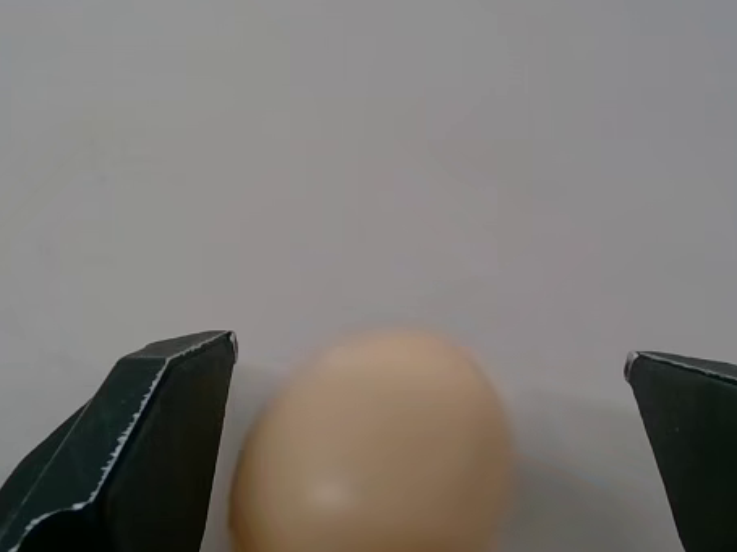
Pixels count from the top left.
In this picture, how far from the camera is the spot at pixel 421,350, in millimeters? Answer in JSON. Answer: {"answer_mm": 98}
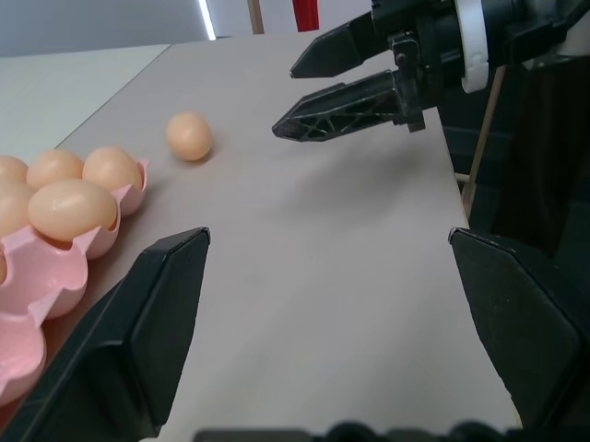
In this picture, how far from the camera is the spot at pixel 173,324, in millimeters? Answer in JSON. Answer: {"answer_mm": 75}
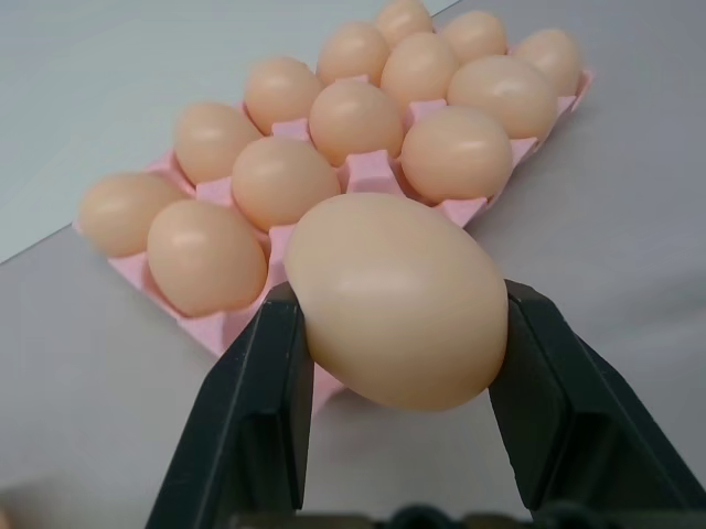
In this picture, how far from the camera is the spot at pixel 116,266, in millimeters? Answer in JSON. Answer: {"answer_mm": 157}
